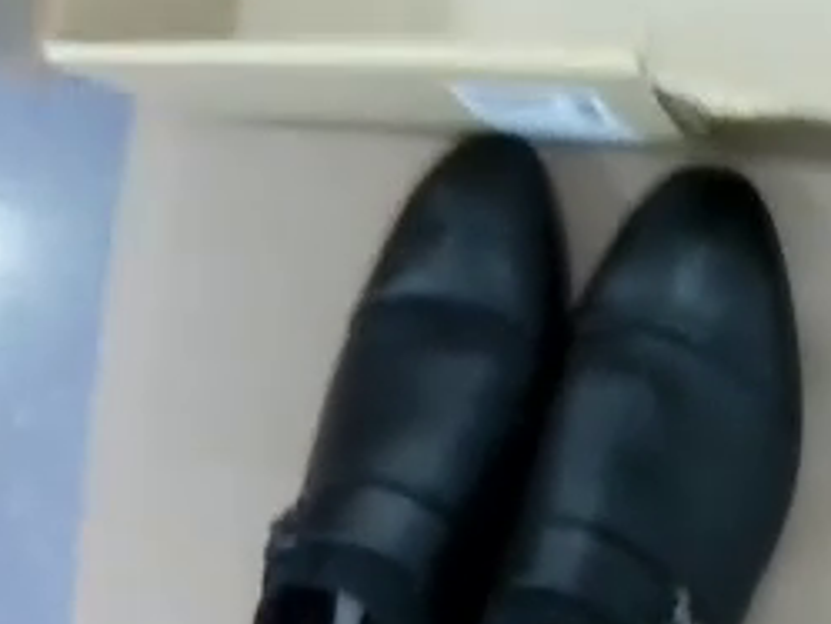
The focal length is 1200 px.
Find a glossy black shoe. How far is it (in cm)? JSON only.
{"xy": [388, 552], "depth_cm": 37.8}
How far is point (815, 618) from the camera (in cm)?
42.6
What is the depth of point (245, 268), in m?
0.498
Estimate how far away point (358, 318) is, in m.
0.443
